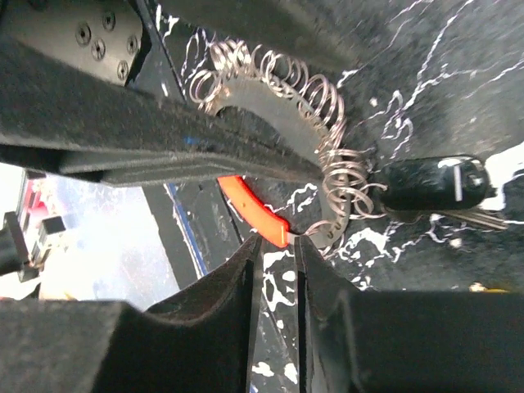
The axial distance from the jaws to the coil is 9.9 centimetres.
